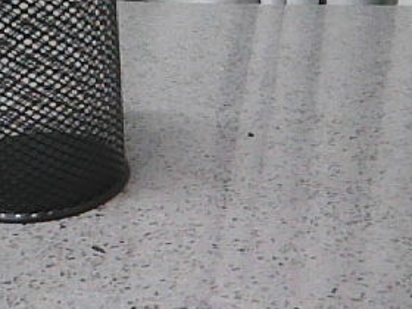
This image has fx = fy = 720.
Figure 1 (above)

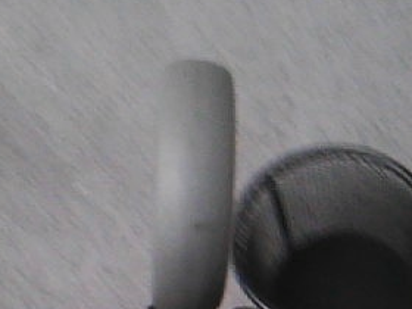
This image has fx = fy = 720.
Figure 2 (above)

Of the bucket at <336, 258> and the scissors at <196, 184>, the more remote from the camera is the bucket.
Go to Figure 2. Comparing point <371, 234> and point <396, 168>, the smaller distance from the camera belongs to point <396, 168>.
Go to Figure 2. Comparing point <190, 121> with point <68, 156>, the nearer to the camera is point <190, 121>.
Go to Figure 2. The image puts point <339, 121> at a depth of 44.6 centimeters.
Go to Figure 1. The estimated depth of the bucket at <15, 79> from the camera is 26.5 centimeters.
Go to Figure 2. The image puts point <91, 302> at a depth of 42.3 centimeters.
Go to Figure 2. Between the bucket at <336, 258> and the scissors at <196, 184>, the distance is 31.8 centimeters.
